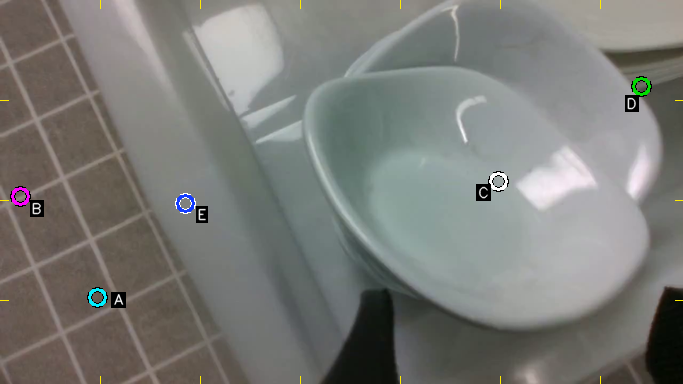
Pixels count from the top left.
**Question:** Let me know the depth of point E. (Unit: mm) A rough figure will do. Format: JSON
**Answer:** {"answer_mm": 185}

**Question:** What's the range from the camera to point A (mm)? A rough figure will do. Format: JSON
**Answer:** {"answer_mm": 306}

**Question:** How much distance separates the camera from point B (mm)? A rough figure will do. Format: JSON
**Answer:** {"answer_mm": 317}

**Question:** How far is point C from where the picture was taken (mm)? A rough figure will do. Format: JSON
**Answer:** {"answer_mm": 210}

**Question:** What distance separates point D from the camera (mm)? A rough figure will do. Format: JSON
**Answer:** {"answer_mm": 317}

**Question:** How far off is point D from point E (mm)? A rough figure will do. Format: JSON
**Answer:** {"answer_mm": 295}

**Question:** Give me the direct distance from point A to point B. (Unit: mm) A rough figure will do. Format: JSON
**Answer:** {"answer_mm": 86}

